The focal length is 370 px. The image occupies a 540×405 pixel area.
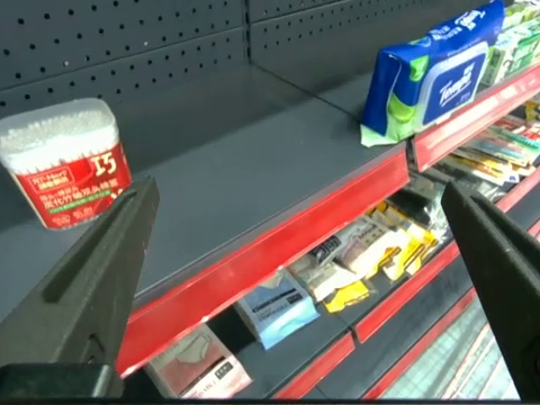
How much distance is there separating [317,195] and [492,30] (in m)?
0.264

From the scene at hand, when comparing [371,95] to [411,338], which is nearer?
[371,95]

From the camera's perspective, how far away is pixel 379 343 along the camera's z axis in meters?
1.030

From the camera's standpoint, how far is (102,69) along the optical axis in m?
0.479

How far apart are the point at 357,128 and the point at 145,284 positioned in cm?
28.8

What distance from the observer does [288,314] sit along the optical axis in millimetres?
666

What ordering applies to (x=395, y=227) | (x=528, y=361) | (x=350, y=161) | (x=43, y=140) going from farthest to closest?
(x=395, y=227) > (x=350, y=161) > (x=43, y=140) > (x=528, y=361)

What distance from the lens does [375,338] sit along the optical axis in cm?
103.6

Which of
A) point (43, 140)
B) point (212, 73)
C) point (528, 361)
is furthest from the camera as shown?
point (212, 73)

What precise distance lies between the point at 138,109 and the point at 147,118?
0.098 feet

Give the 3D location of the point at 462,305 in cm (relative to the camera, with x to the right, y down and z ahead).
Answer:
(59.5, 31.8, 112.2)

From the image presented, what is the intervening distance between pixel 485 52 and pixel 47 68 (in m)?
0.499

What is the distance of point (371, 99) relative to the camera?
0.393m

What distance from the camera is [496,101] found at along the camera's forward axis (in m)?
0.497

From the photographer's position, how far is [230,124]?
44.8 centimetres

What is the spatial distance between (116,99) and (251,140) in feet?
0.711

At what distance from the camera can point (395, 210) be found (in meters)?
0.840

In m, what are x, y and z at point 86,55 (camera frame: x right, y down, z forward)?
(-0.228, -0.182, 0.464)

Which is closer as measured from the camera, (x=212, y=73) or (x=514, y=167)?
(x=212, y=73)

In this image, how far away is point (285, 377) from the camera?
2.067ft

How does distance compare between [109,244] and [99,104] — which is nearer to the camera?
[109,244]

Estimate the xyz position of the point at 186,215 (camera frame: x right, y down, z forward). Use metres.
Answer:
(-0.074, 0.012, 0.331)

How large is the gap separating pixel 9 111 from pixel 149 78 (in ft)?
0.566
